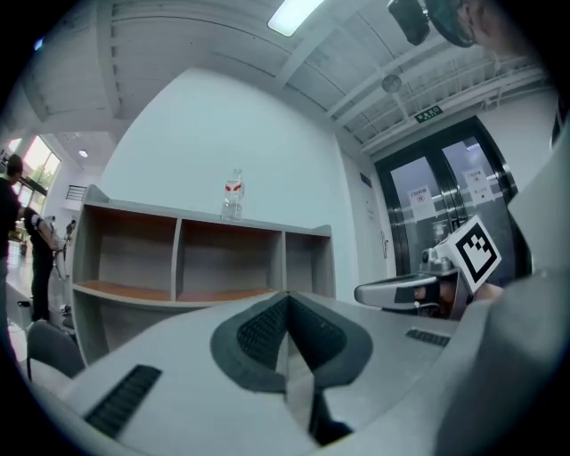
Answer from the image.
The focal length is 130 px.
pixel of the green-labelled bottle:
not in this picture
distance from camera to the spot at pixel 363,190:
131cm
